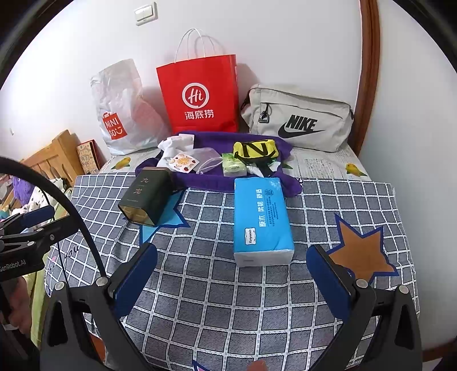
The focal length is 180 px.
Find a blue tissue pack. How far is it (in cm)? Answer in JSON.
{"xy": [262, 235], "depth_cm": 24.5}
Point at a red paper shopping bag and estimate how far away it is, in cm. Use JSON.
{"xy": [199, 89], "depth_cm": 44.7}
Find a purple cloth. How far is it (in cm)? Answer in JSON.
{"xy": [211, 181], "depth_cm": 37.8}
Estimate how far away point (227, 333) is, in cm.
19.3
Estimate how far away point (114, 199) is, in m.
0.398
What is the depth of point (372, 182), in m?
0.351
